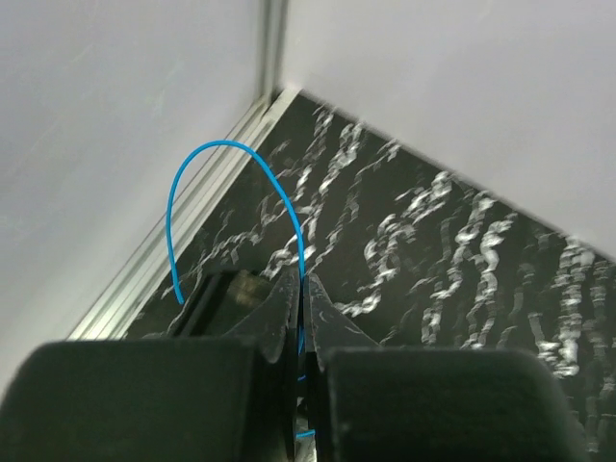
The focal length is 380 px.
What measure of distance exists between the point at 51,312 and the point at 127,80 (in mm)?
255

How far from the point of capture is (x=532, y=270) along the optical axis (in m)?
0.555

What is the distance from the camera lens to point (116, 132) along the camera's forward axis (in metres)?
0.346

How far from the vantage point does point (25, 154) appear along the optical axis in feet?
0.880

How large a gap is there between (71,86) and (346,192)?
0.364 m

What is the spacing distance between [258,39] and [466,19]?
264mm

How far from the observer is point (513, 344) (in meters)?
0.506

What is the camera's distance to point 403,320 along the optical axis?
493mm

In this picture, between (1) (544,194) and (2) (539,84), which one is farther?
(1) (544,194)

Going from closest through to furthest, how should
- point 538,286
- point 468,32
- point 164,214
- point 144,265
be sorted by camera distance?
point 468,32, point 144,265, point 164,214, point 538,286

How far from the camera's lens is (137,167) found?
0.404 meters

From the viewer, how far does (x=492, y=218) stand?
578 mm

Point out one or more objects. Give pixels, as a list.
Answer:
- blue cable (231, 142)

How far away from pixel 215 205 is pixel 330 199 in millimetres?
163

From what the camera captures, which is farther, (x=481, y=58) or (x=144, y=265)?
(x=144, y=265)

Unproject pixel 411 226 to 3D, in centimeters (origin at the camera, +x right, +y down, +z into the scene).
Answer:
(14.9, -1.2, 54.9)

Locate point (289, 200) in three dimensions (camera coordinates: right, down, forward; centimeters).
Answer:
(-2.8, -4.8, 53.2)

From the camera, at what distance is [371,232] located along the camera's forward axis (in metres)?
0.535
